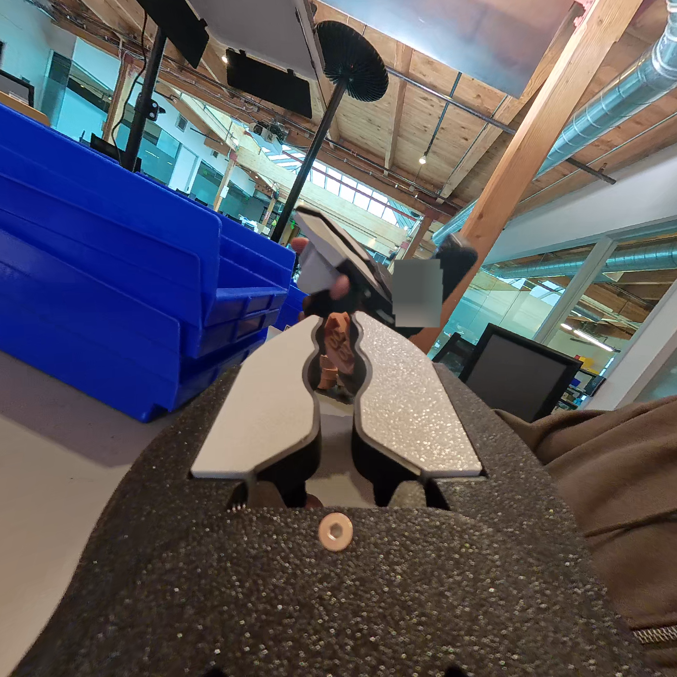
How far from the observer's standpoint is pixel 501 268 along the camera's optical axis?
492.9cm

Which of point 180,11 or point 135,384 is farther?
point 180,11

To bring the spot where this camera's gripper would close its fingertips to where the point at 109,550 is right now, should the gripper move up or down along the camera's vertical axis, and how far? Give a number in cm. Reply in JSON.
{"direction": "down", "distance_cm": 4.7}

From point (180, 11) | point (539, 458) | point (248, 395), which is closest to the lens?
point (248, 395)

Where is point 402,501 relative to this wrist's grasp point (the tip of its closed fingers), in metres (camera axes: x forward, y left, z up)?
(-0.087, -0.014, -0.042)

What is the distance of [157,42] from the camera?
565mm

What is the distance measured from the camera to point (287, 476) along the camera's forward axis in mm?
70

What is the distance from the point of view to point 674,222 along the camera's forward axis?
1.997 m

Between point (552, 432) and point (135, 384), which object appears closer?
point (135, 384)

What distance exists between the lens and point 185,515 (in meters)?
0.056

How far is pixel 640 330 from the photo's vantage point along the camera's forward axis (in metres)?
1.851

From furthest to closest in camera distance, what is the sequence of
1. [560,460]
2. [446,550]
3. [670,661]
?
[560,460] → [670,661] → [446,550]

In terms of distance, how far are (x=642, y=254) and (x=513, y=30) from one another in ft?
8.444

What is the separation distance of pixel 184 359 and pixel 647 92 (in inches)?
103.86

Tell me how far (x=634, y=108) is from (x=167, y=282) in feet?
8.930

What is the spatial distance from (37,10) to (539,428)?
9146 millimetres

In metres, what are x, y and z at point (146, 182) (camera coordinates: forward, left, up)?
(0.186, 0.126, 0.102)

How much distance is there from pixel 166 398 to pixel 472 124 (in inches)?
192.36

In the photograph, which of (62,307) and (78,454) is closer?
(78,454)

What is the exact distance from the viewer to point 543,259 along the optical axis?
398.7 centimetres

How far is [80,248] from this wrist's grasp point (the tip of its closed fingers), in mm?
201

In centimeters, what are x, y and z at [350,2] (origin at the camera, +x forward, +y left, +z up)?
(166.7, -6.9, 196.9)

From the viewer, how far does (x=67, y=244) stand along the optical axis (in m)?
0.204

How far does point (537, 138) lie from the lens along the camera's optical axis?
1.508 meters

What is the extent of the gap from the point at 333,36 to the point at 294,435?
175.5 cm

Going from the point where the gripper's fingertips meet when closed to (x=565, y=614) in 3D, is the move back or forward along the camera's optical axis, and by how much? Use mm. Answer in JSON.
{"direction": "back", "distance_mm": 103}

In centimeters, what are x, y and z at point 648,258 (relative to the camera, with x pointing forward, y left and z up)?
(279.3, -305.3, 78.5)
